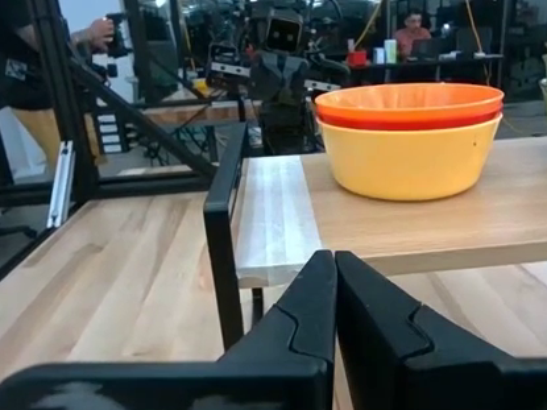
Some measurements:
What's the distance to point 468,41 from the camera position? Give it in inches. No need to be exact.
roughly 152 inches
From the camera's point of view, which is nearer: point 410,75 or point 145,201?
point 145,201
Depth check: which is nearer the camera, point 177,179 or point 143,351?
point 143,351
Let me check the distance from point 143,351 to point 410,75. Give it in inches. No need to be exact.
roughly 148 inches
